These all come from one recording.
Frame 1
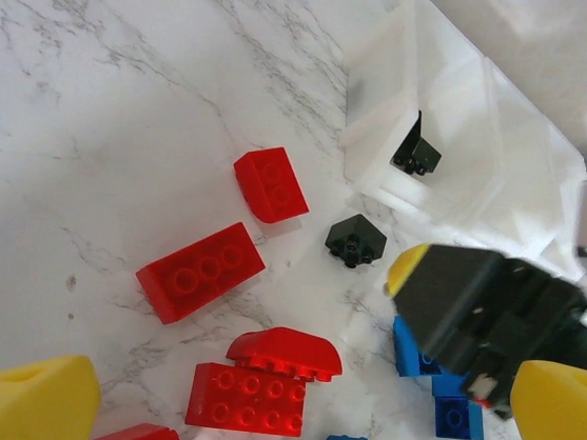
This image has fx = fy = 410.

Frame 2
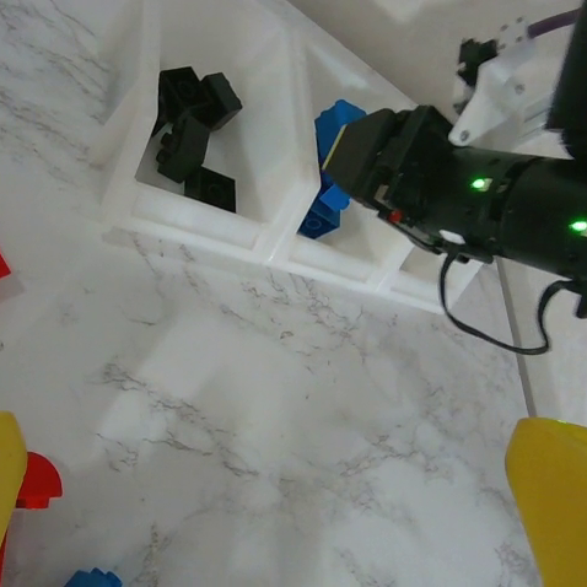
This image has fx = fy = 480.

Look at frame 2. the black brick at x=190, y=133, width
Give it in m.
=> 0.044 meters or so.
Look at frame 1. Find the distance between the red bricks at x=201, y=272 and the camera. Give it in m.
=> Depth: 0.221 meters.
